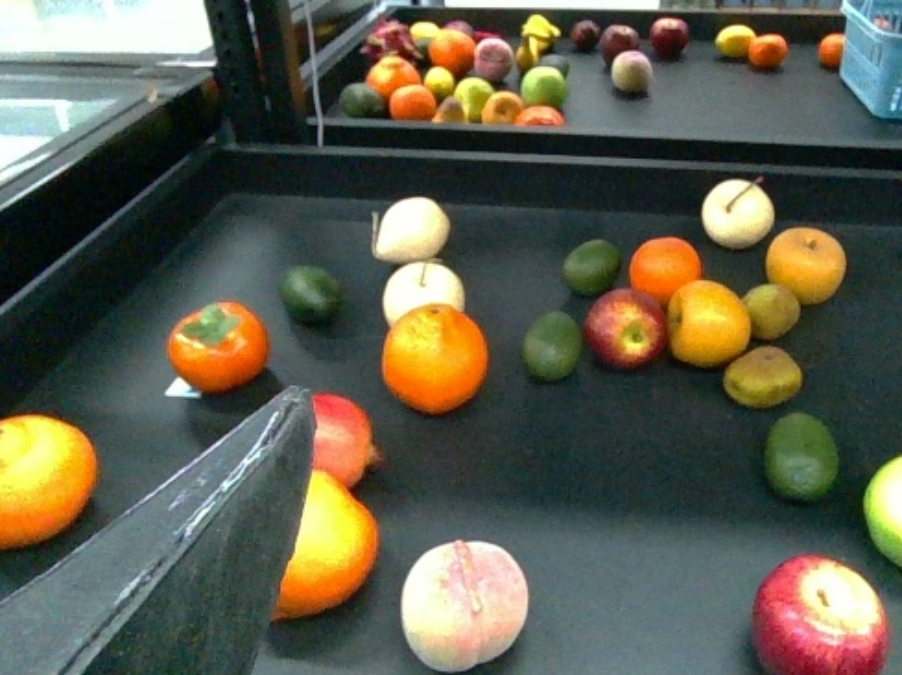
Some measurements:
**left or right for the peach near column 463, row 598**
Left

**Along the tool's pointing axis, how far past the tip is the peach near column 463, row 598?**
9 inches

**On the wrist camera, does the arm need to shift up or down to be pointed dead at the peach near column 463, row 598?**
Down

